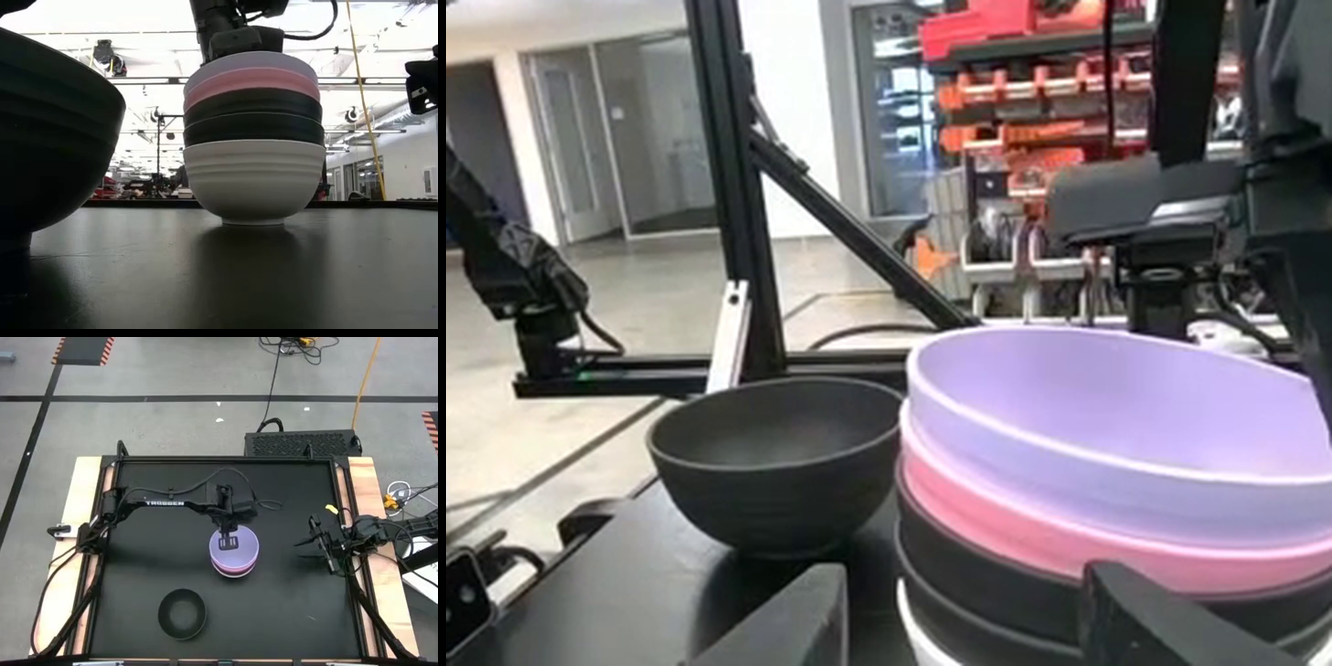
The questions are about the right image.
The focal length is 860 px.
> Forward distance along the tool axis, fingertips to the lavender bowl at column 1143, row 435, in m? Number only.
0.210
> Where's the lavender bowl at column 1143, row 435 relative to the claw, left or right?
right
